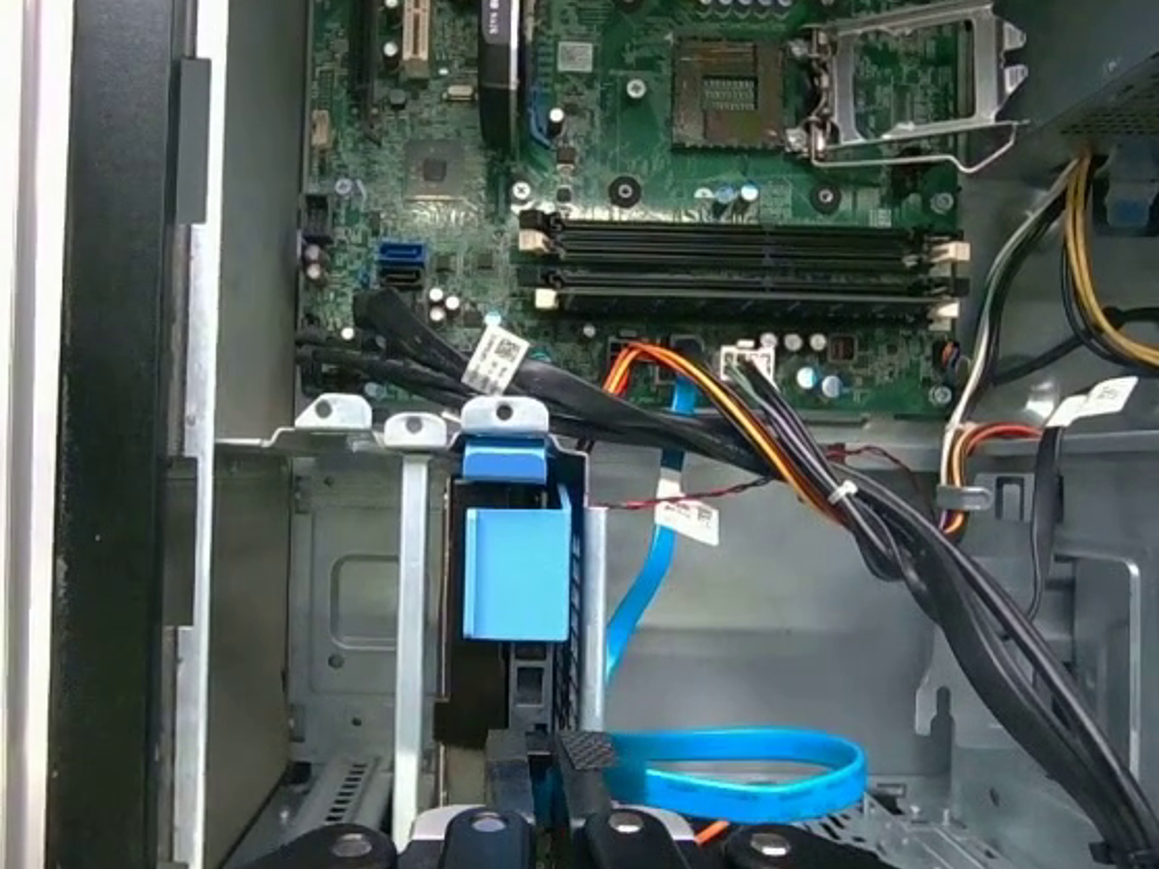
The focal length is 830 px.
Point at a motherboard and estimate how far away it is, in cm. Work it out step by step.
Position in the image: (561, 136)
Edge pixels: (306, 180), (956, 180)
Apparent span = 956 - 306 = 650 px
True span ≈ 24.1 cm
Depth = focal length × true span / apparent span = 830 × 24.1 / 650 = 30.8 cm
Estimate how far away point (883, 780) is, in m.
0.318
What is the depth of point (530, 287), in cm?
30.3
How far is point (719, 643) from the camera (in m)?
0.321
